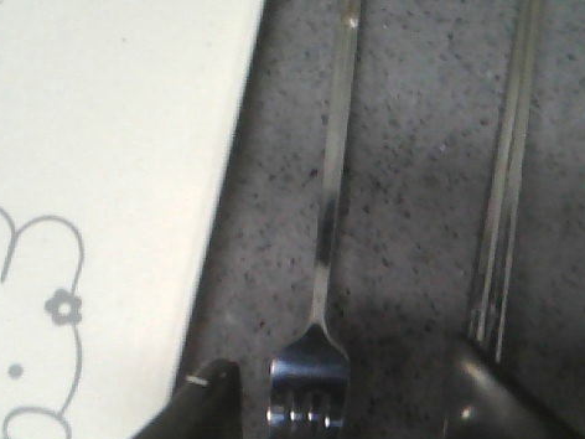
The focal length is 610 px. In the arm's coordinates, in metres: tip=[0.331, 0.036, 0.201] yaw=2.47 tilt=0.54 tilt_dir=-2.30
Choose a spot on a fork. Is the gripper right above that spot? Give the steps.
Fork: pixel (309, 371)
Where the gripper would land: (343, 379)
Gap right in the image ~ -0.011 m
Gap up in the image ~ 0.003 m
Image right, in the arm's axes = (cos(yaw), sin(yaw)) = (cos(2.47), sin(2.47)) = (-0.783, 0.622)
Image up, in the arm's axes = (-sin(yaw), cos(yaw)) = (-0.622, -0.783)
Move = gap right * image right + gap up * image up = -0.011 * (-0.783, 0.622) + 0.003 * (-0.622, -0.783) = (0.007, -0.009) m
New position = tip + move = (0.331, 0.036) + (0.007, -0.009) = (0.338, 0.027) m
Length of the move = sqrt(0.007**2 + (-0.009)**2) = 0.011 m
Lined up (within 0.02 m)? 0.011 < 0.02, so yes
